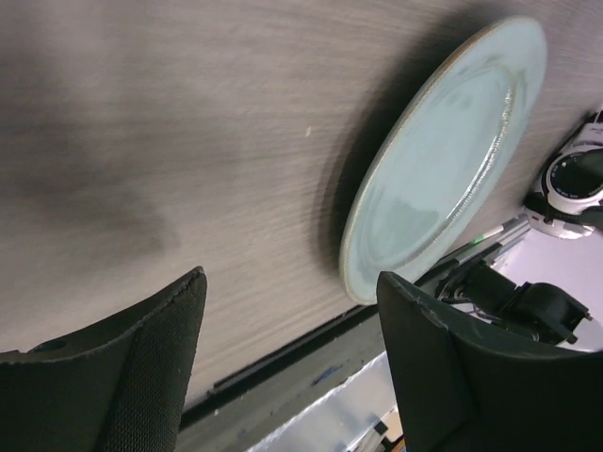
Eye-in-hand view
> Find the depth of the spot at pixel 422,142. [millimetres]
The camera is 239 mm from the spot at pixel 422,142.
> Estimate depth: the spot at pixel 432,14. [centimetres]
Somewhere near 18.4 cm.
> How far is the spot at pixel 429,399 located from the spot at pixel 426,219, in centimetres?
Around 24.6 cm, point to point.
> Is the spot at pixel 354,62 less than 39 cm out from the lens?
Yes
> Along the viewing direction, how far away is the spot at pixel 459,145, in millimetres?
Roughly 280 mm from the viewpoint.
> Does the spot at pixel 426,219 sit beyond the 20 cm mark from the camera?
Yes
